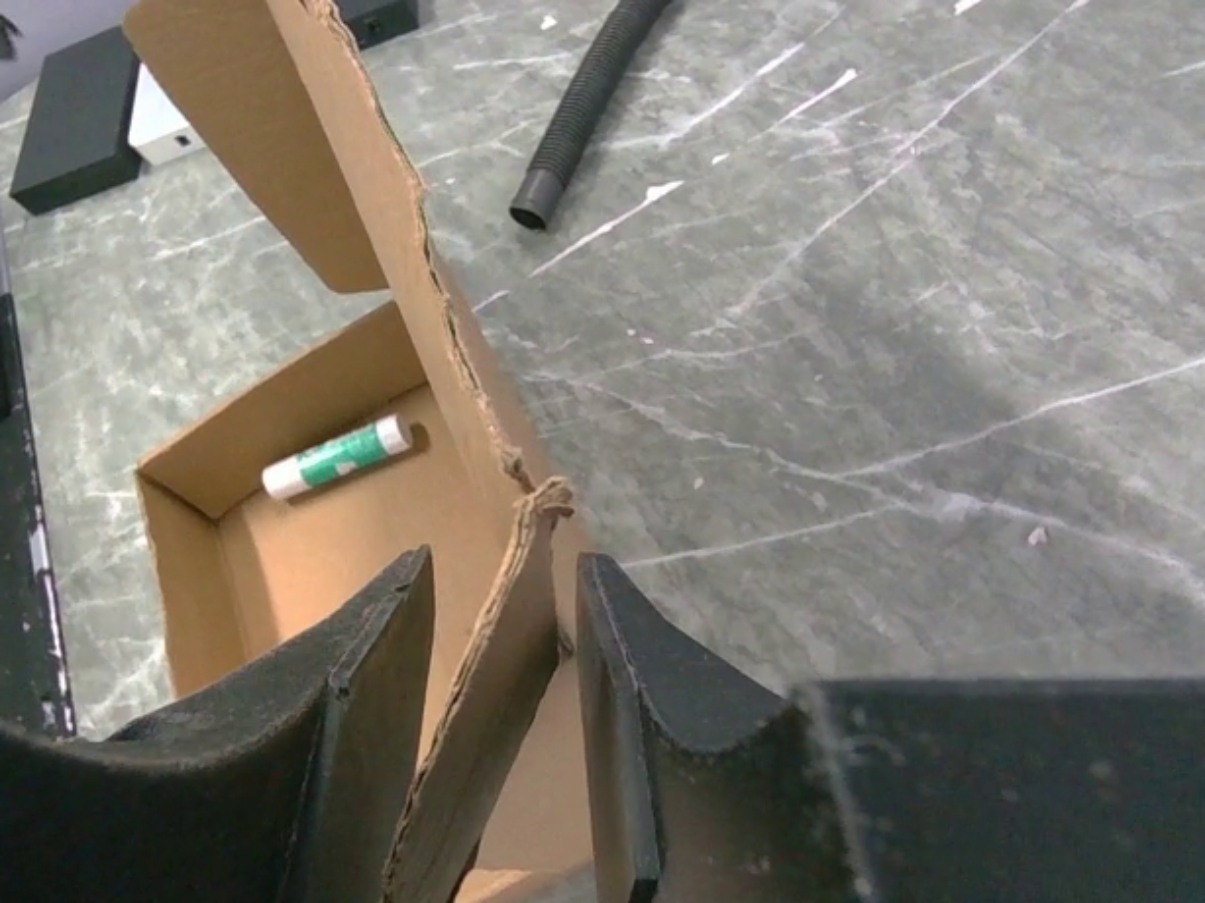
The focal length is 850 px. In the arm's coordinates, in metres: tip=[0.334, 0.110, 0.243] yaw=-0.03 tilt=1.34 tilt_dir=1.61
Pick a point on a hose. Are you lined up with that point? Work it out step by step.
Hose: at (581, 87)
Going straight down, the gripper lands at: (697, 754)
Error right in the image ≈ -0.033 m
Error up in the image ≈ 0.371 m
Image right, in the arm's axes = (cos(yaw), sin(yaw)) = (cos(-0.03), sin(-0.03)) = (1.000, -0.030)
Image up, in the arm's axes = (-sin(yaw), cos(yaw)) = (0.030, 1.000)
Move = error right × image right + error up × image up = -0.033 × (1.000, -0.030) + 0.371 × (0.030, 1.000) = (-0.022, 0.372) m
Goal = tip + move = (0.334, 0.110) + (-0.022, 0.372) = (0.312, 0.482) m
Distance to move = √((-0.022)² + 0.372²) = 0.373 m
Lined up (within 0.02 m)? 0.373 ≥ 0.02, so no
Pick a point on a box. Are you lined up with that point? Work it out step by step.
Box: at (254, 59)
Going straight down, the gripper lands at: (697, 754)
Error right in the image ≈ -0.107 m
Error up in the image ≈ 0.209 m
Image right, in the arm's axes = (cos(yaw), sin(yaw)) = (cos(-0.03), sin(-0.03)) = (1.000, -0.030)
Image up, in the arm's axes = (-sin(yaw), cos(yaw)) = (0.030, 1.000)
Move = error right × image right + error up × image up = -0.107 × (1.000, -0.030) + 0.209 × (0.030, 1.000) = (-0.101, 0.212) m
Goal = tip + move = (0.334, 0.110) + (-0.101, 0.212) = (0.233, 0.322) m
Distance to move = √((-0.101)² + 0.212²) = 0.235 m
Lined up (within 0.02 m)? 0.235 ≥ 0.02, so no
